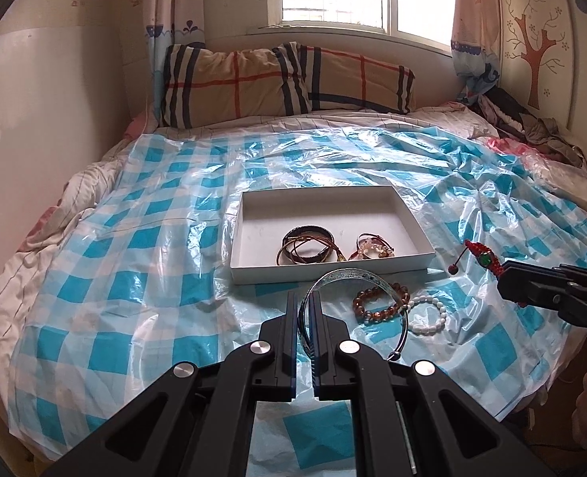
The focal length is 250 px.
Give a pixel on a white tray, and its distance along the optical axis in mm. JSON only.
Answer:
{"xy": [260, 274], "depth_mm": 314}

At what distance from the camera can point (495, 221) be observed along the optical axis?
40.0cm

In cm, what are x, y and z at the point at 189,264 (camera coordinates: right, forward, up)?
(-15.7, 35.2, -3.9)

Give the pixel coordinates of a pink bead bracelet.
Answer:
(376, 247)

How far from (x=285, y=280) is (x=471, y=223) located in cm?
35.9

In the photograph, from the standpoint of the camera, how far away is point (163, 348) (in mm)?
237

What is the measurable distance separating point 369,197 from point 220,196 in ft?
1.029

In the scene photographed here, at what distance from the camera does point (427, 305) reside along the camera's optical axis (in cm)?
28.1

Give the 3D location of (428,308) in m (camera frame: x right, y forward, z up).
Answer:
(0.173, 0.276, -0.092)

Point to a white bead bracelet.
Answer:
[427, 314]

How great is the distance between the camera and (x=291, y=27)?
0.854 meters

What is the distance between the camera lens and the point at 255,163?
649 millimetres

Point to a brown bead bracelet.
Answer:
[380,302]

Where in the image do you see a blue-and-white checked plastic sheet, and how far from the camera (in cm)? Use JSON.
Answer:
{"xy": [140, 256], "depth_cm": 34.3}

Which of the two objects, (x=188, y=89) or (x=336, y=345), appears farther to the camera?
(x=188, y=89)

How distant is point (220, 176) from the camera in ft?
1.968

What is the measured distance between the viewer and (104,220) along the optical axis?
43.8cm

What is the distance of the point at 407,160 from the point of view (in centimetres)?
61.3

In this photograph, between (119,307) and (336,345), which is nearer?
(336,345)

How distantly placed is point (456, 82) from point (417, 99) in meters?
0.370

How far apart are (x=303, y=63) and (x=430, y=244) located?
982 mm

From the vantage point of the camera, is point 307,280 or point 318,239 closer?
point 307,280

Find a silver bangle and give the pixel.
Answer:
(352, 275)
